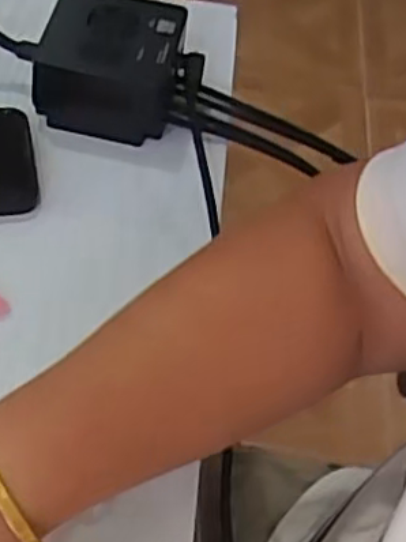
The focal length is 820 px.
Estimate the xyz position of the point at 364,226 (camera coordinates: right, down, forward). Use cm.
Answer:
(6.2, -1.7, 33.2)

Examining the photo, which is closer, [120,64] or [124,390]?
[124,390]

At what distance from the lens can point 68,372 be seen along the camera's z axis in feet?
1.003

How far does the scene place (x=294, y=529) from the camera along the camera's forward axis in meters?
0.502

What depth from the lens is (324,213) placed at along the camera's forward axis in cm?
34.9

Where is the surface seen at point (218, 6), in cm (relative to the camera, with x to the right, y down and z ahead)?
(1.0, -18.6, 58.4)

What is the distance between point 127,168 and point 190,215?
0.049 m

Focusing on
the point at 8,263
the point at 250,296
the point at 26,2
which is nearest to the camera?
the point at 250,296

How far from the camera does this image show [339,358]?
343 mm

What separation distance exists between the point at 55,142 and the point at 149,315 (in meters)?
0.192

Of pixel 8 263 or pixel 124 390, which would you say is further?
pixel 8 263

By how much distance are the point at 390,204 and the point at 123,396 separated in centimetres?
12.5

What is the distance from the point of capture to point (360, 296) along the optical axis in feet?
1.114

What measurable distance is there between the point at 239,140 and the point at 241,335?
0.687 feet

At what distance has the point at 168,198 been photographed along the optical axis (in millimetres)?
471

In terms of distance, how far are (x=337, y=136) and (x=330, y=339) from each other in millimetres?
1392

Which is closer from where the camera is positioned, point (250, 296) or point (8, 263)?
point (250, 296)

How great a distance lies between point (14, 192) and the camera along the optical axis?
1.463ft

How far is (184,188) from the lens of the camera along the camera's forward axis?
47.5 cm

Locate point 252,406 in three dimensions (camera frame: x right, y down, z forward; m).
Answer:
(0.020, 0.055, 0.333)

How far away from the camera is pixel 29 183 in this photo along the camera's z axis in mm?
450

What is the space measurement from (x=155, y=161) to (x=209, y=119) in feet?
0.151

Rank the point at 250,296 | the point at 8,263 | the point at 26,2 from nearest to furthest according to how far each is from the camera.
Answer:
1. the point at 250,296
2. the point at 8,263
3. the point at 26,2
